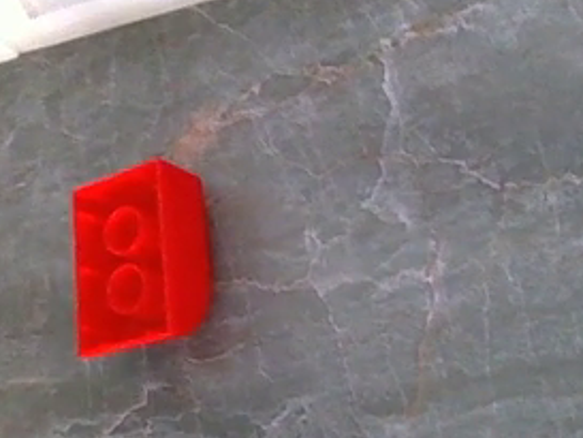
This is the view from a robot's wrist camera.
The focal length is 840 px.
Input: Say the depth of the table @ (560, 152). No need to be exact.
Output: I'd estimate 19 cm.
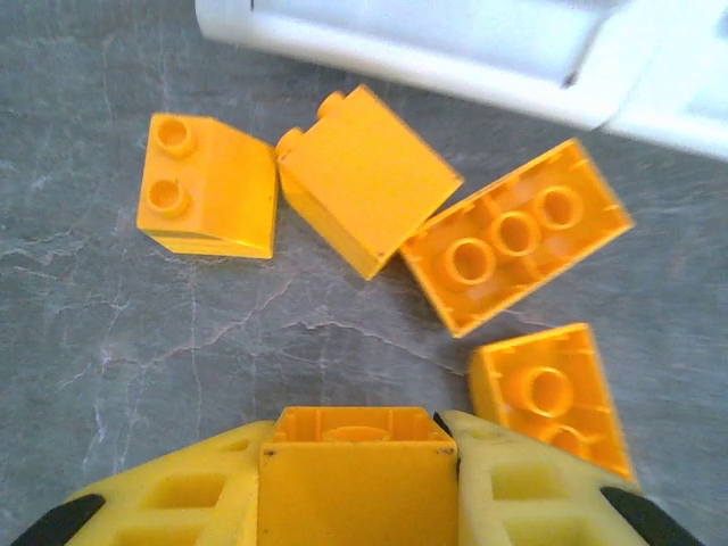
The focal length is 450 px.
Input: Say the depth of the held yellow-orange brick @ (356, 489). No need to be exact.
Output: I'd estimate 7 cm.
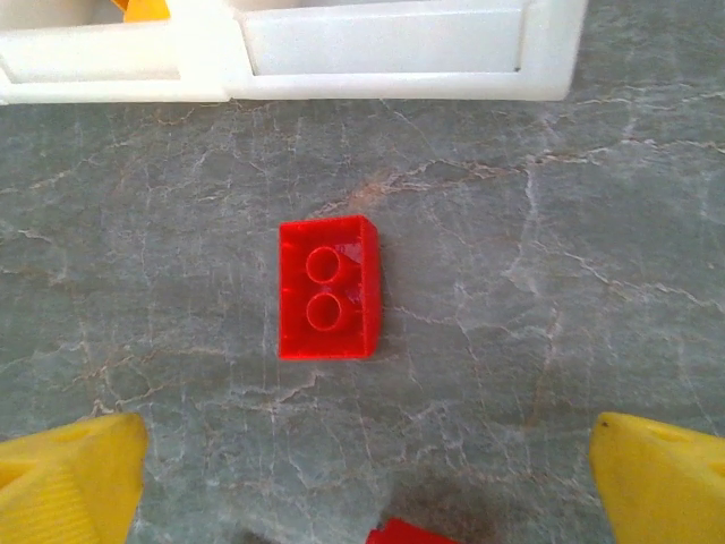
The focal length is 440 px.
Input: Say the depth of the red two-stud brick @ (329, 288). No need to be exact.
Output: I'd estimate 16 cm.
